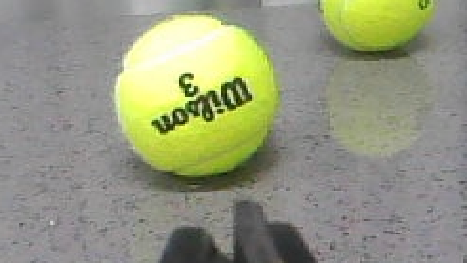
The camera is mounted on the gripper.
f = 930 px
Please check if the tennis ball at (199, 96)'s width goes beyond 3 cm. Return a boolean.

true

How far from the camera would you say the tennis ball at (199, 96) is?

36.4 cm

